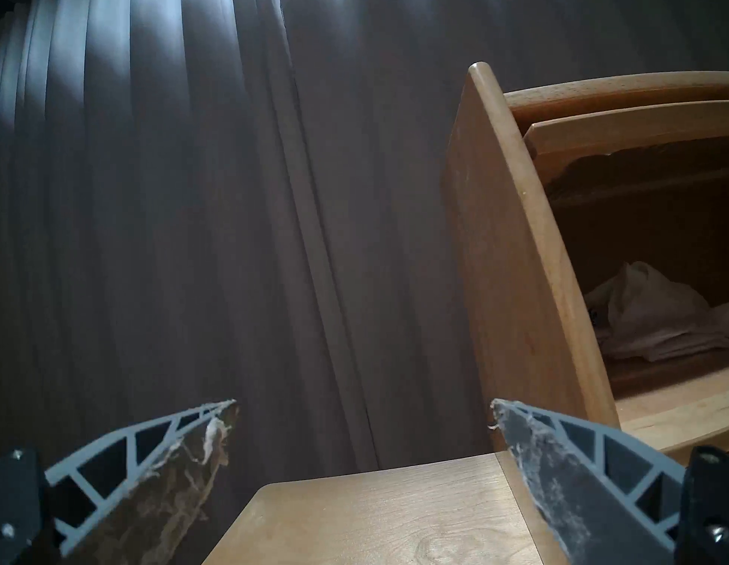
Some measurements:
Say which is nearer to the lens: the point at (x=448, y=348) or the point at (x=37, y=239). the point at (x=448, y=348)
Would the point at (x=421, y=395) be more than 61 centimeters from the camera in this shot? yes
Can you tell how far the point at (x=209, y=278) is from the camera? 108.5 centimeters
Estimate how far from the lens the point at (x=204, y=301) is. 108.4 centimeters
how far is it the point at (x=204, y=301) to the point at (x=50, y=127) 93.8 centimeters
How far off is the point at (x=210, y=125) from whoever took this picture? 110.0 centimeters
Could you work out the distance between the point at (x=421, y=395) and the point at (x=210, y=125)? 102.8 centimeters
